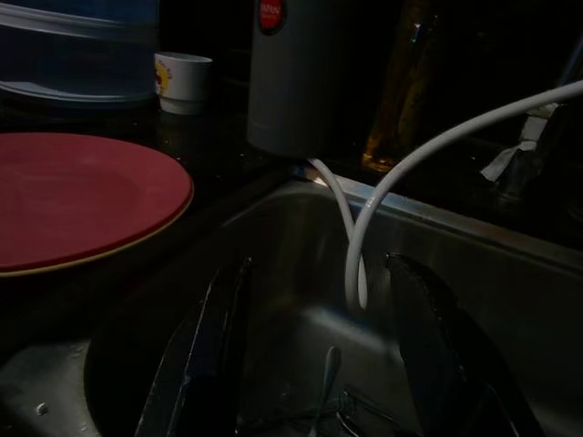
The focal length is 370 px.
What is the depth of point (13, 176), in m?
0.297
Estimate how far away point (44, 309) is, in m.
0.214
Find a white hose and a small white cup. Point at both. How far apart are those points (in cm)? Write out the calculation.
White hose: at (329, 177), depth ≈ 46.6 cm
Small white cup: at (183, 75), depth ≈ 54.1 cm
Gap across the image ≈ 26.0 cm
Depth gap = 54.1 - 46.6 = 7.5 cm
Total distance = √(gap across the image² + depth gap²) = √(26.0² + 7.5²) = 27.1 cm
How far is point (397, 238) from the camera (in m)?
0.448
